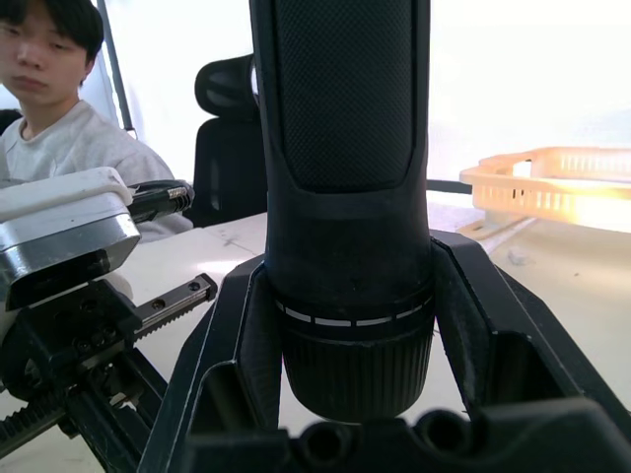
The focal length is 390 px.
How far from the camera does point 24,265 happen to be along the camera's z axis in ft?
0.370

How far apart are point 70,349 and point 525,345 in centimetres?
14.4

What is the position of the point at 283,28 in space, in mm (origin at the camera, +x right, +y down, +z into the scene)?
(-5, -33, 62)

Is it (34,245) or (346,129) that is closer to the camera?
(346,129)

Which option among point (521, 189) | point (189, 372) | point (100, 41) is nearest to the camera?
point (189, 372)

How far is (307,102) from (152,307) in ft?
0.452

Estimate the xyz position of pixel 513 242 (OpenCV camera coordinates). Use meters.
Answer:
(0.246, 0.011, 0.480)

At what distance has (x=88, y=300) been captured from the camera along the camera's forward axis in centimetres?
15.0

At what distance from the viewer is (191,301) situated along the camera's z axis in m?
0.184

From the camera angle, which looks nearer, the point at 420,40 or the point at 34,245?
the point at 420,40

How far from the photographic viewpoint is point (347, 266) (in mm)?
74

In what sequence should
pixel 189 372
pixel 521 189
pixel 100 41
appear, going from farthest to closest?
pixel 100 41 > pixel 521 189 > pixel 189 372

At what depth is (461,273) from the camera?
7.2 cm

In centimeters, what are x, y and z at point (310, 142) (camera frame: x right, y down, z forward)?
(-0.1, -1.6, 6.7)

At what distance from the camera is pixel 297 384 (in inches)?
3.69

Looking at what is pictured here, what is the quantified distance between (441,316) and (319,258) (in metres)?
0.030

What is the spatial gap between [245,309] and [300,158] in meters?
0.029

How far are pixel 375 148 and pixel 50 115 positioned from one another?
983mm

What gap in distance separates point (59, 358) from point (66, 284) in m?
0.026

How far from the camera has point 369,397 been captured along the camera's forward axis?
0.087 meters

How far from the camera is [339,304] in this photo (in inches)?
3.00

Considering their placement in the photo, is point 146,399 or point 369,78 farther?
point 146,399

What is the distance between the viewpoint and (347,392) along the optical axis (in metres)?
0.086
